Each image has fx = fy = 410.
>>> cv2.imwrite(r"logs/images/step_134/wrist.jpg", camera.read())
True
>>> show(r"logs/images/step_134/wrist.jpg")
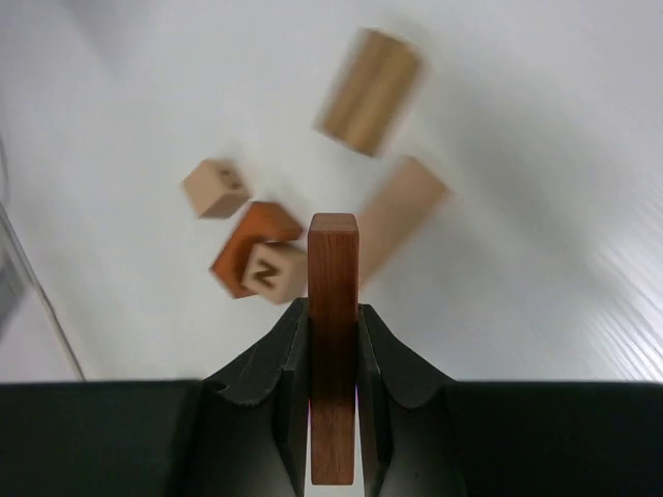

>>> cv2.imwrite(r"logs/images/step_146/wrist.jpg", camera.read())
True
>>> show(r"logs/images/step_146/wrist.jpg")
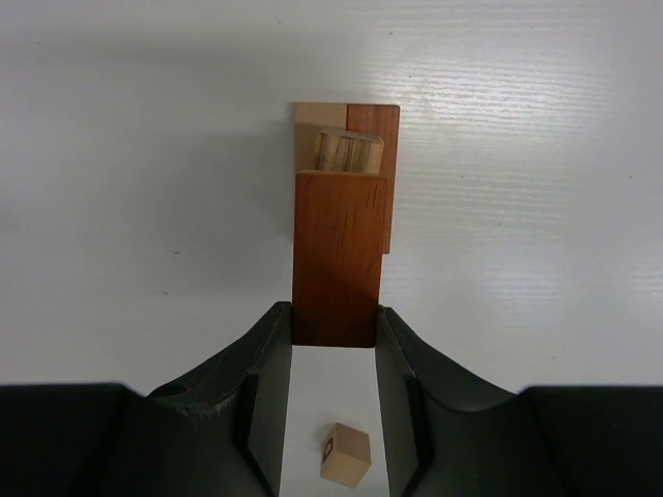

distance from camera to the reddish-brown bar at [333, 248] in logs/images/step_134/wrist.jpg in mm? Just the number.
117

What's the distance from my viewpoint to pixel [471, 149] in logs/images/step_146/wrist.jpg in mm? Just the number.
248

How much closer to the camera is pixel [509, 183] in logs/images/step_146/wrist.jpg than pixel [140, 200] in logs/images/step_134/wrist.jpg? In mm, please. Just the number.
96

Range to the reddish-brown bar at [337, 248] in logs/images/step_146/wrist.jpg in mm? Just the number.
135

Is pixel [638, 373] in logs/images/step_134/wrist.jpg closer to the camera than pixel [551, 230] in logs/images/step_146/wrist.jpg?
Yes.

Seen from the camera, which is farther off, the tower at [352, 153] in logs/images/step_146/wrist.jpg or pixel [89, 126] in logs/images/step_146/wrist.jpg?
pixel [89, 126] in logs/images/step_146/wrist.jpg

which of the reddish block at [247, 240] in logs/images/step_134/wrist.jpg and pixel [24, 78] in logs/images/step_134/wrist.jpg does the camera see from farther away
pixel [24, 78] in logs/images/step_134/wrist.jpg

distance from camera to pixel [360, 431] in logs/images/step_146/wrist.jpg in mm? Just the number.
329

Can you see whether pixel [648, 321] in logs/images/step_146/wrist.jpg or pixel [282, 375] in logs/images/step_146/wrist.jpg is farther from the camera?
pixel [648, 321] in logs/images/step_146/wrist.jpg

